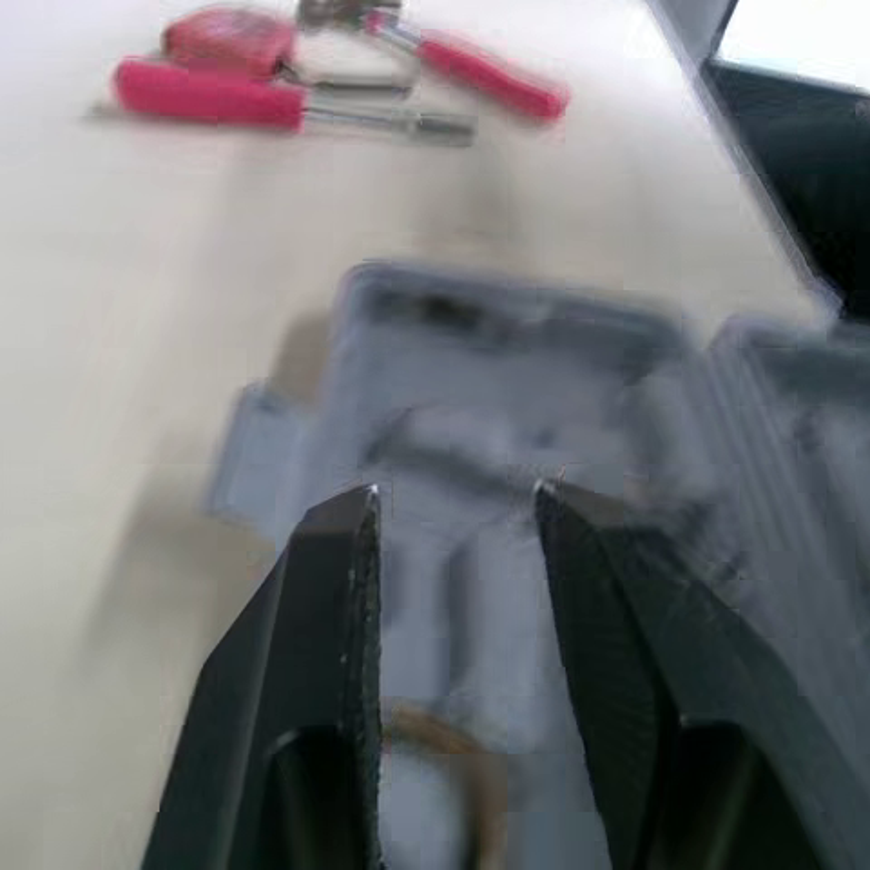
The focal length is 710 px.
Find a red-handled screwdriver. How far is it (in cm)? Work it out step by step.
Pixel: (147, 86)
Edges: (113, 81), (464, 144)
Size in the image = √((464 - 113)² + (144 - 81)²) = 357 px
Real size ≈ 17.1 cm
Depth = focal length · real size / size in the image = 710 · 17.1 / 357 = 34.0 cm
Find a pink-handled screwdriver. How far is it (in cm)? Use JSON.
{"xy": [542, 100], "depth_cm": 37.7}
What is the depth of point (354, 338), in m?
0.220
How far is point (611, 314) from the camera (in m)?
0.235
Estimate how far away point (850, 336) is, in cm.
24.6
